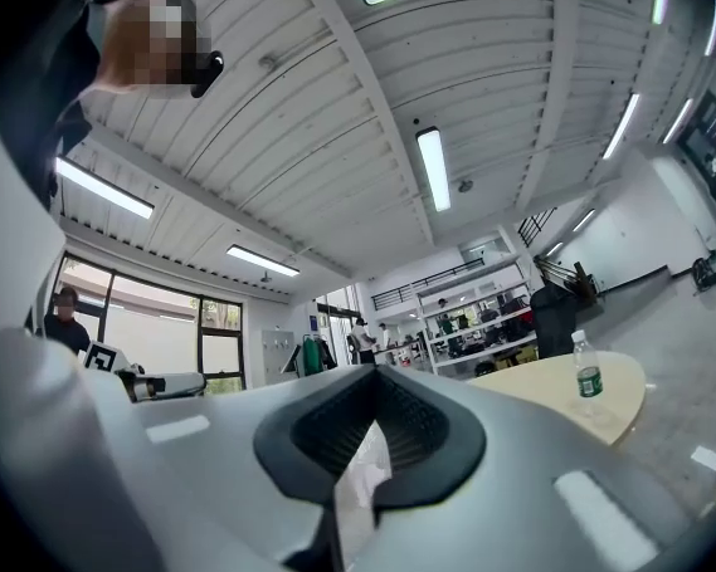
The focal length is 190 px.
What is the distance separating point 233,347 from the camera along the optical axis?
3661 millimetres

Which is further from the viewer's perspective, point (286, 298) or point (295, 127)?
point (286, 298)

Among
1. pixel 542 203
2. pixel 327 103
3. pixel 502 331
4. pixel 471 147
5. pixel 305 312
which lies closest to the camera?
pixel 327 103

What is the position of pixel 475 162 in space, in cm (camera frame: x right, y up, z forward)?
(148.6, 159.2, 188.4)

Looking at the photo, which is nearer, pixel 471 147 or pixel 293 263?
pixel 471 147

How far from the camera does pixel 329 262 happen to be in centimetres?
367.0

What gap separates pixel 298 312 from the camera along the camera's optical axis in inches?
213.93

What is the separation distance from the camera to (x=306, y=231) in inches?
107.85

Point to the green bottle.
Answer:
(587,368)

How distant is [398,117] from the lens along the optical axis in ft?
4.365

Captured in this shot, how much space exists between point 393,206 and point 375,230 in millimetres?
583

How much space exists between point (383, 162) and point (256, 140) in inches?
50.73

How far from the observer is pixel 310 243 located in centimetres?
302.6

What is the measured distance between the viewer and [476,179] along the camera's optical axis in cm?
216.3

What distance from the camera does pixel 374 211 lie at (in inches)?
100.92

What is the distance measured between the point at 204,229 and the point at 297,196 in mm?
1402

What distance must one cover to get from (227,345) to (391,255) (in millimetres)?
3961

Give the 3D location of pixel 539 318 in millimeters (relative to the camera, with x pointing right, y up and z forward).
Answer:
(1513, -307, 1187)
